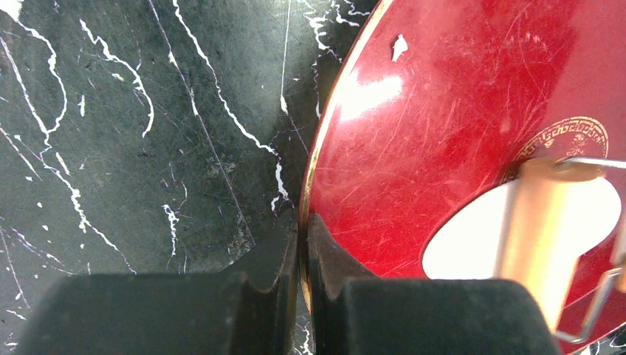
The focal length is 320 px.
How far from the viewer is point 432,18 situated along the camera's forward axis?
11.9cm

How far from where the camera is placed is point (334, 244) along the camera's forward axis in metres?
0.101

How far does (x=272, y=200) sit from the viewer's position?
0.144 metres

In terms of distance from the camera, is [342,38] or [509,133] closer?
[342,38]

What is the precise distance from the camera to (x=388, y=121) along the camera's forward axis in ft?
0.442

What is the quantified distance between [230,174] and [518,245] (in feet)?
0.529

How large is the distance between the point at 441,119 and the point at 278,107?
0.237ft

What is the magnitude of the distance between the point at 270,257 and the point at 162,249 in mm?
77

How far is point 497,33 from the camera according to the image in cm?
12.8

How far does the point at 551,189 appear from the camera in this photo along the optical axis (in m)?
0.152

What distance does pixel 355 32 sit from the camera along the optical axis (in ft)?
0.391

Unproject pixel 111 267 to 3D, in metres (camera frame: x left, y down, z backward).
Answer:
(0.087, 0.039, -0.141)

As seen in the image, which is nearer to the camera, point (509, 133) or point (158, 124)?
point (158, 124)

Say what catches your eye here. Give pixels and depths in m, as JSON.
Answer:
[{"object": "plate", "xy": [442, 110], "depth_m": 0.139}]

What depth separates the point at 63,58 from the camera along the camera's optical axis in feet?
0.333

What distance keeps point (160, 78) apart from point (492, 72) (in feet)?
0.440

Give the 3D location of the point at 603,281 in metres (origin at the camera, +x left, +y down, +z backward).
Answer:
(-0.221, 0.075, -0.235)

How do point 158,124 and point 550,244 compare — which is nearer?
point 158,124
